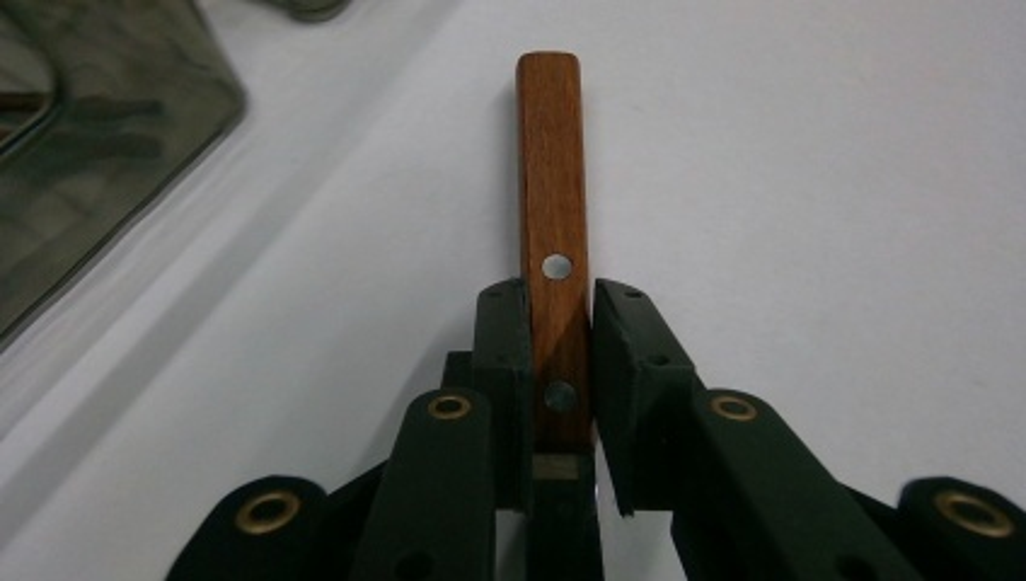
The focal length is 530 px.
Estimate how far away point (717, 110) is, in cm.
14.5
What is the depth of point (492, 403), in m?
0.073
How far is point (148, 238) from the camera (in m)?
0.124
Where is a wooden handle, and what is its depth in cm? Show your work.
Location: (552, 233)
Edge pixels: (520, 254), (586, 251)
Size in the image = √((586 − 520)² + (254 − 251)²) = 66 px
True size ≈ 1.2 cm
Depth = focal length × true size / size in the image = 530 × 1.2 / 66 = 9.6 cm
